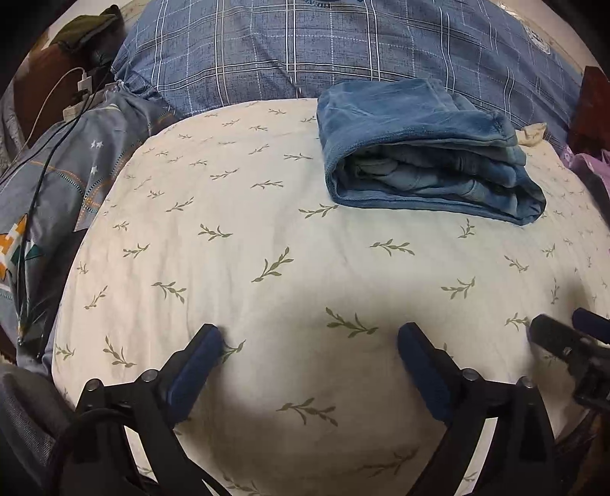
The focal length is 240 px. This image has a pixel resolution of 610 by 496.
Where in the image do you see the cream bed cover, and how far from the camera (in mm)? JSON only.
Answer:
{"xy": [229, 237], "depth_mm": 148}

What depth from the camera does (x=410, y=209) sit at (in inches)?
6.39

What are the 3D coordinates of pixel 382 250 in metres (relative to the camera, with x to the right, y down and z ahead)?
(0.046, -0.005, 0.140)

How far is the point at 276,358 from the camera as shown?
10.5 cm

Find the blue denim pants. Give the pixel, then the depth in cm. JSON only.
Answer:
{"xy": [423, 153], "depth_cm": 14.3}

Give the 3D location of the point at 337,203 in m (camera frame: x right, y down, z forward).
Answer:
(0.021, -0.039, 0.163)

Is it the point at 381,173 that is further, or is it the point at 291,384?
the point at 381,173

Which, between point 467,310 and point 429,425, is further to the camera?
point 467,310

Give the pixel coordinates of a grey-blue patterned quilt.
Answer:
[65, 183]

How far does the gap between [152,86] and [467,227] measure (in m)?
0.612

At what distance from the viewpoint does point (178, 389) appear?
0.064 meters

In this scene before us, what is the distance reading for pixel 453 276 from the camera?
12.8cm

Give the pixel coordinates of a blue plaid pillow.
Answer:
[305, 50]

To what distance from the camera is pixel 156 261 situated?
13.8cm

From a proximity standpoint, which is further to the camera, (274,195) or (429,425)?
(274,195)

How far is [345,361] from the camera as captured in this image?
0.104 meters

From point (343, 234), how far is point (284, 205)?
0.048 metres

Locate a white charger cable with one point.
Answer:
(82, 82)

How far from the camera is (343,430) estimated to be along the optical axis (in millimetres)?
85

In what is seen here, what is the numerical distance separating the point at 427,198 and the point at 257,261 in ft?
0.442

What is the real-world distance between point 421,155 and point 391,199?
1.62 inches

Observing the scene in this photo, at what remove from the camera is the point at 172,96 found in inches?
13.70
